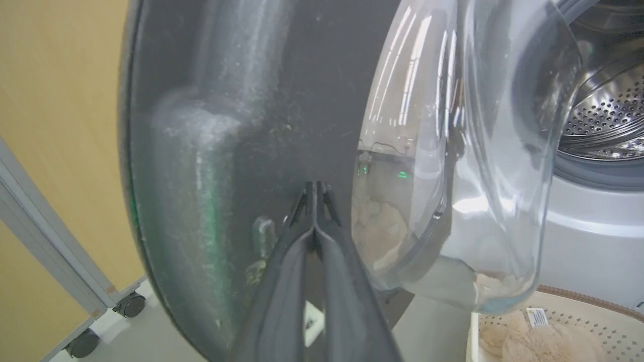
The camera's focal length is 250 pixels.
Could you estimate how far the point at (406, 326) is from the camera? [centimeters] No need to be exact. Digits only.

55

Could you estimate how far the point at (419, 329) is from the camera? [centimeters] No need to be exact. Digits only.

54

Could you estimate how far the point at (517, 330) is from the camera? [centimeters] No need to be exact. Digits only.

41

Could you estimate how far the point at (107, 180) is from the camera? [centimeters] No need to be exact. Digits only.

45

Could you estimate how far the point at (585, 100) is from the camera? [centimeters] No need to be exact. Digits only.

37

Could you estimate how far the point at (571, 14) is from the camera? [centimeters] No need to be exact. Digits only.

31

